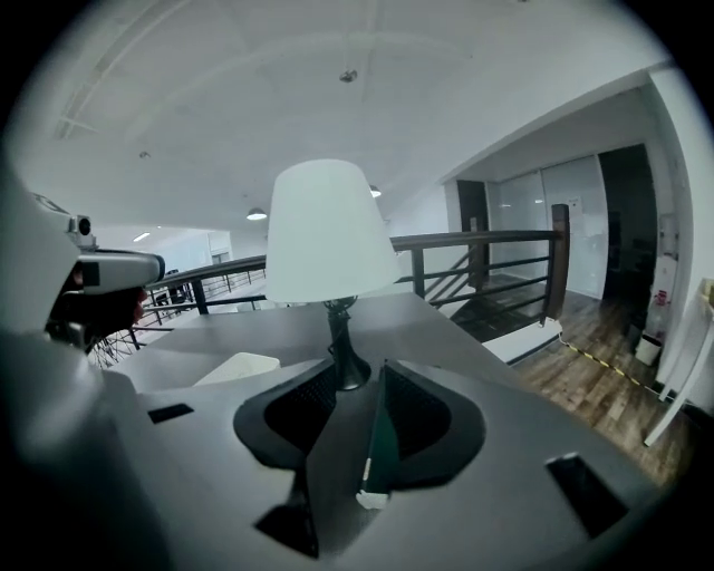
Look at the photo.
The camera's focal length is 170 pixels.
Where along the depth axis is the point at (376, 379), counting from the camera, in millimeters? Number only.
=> 300
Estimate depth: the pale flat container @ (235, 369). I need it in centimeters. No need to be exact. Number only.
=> 28
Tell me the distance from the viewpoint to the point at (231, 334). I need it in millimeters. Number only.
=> 536
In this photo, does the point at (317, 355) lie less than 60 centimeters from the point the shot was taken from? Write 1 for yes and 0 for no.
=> 1
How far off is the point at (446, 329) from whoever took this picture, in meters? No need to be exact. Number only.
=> 0.44
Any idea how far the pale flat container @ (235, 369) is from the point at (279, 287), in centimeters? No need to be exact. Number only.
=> 26
